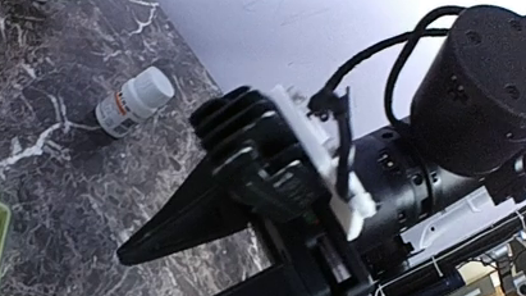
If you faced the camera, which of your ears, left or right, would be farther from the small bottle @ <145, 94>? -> left
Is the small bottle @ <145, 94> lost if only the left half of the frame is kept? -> no
